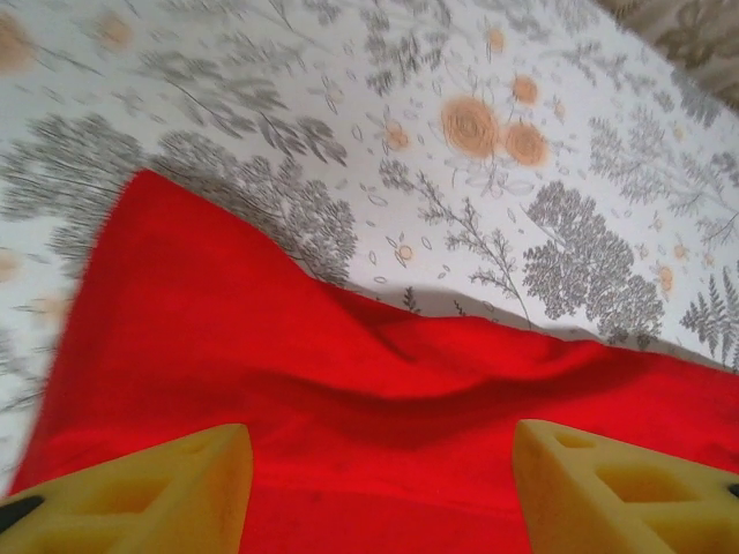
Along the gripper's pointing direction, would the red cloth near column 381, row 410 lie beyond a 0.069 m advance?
Yes
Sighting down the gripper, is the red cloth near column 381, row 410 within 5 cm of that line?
No
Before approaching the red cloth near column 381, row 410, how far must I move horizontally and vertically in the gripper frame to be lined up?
Right: 0.002 m, down: 0.075 m
